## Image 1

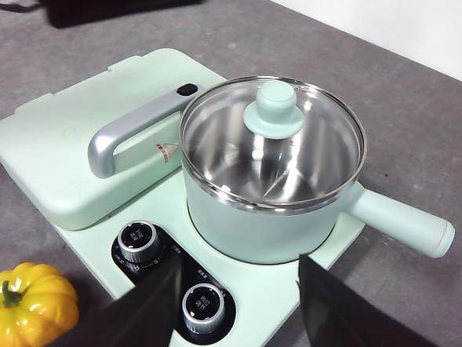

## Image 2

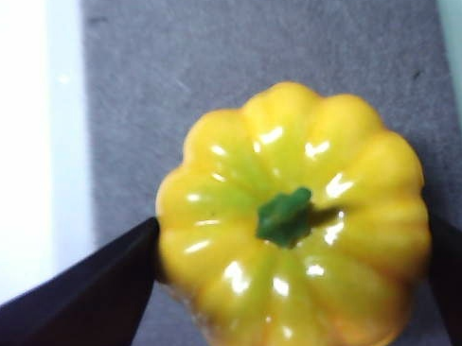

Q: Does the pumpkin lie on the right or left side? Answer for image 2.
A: Right.
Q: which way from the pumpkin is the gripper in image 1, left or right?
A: Right.
